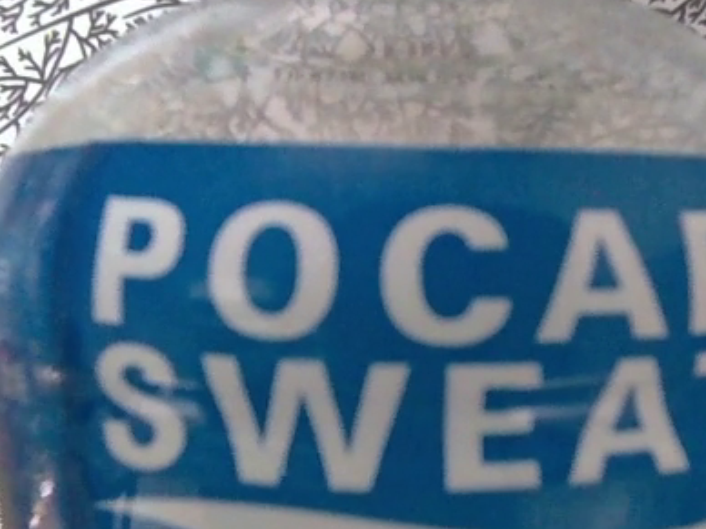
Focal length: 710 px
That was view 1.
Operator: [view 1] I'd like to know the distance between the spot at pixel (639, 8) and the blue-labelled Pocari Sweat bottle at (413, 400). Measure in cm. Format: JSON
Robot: {"result_cm": 5.9}
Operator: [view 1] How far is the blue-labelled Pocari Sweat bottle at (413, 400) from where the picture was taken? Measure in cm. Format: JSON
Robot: {"result_cm": 5.2}
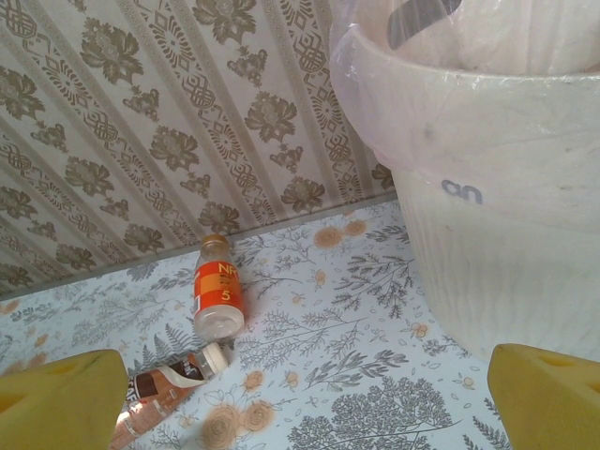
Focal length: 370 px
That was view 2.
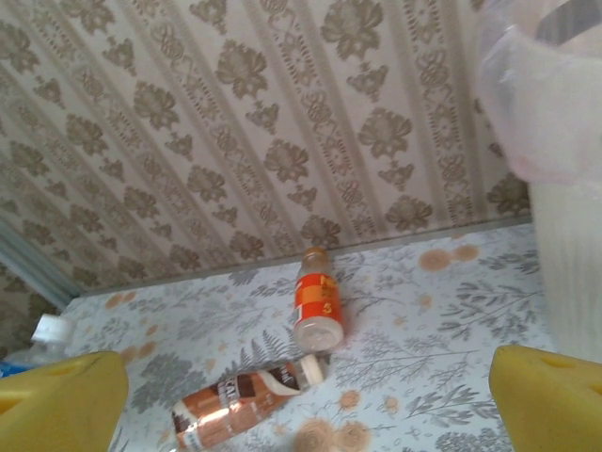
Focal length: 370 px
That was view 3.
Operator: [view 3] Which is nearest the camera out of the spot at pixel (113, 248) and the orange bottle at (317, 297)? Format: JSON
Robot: {"result": "orange bottle at (317, 297)"}
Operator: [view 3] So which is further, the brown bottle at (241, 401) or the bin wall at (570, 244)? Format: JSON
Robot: {"result": "brown bottle"}
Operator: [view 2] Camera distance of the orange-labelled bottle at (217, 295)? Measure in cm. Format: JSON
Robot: {"result_cm": 42.6}
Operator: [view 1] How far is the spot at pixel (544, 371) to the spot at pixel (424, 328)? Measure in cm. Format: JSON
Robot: {"result_cm": 1.0}
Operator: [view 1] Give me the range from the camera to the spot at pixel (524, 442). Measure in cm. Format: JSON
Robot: {"result_cm": 5.2}
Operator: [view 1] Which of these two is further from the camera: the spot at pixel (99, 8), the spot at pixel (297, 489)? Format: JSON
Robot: {"result": "spot at pixel (99, 8)"}
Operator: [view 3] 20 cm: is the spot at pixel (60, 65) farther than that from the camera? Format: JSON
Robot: {"result": true}
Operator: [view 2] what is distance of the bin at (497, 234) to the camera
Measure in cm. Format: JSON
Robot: {"result_cm": 19.5}
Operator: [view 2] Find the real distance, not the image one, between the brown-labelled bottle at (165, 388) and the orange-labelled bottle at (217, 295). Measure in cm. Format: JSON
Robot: {"result_cm": 11.0}
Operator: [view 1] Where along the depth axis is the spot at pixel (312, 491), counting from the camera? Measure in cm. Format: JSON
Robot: {"result_cm": 5.2}
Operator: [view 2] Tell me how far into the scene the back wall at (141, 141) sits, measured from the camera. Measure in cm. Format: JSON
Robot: {"result_cm": 48.7}
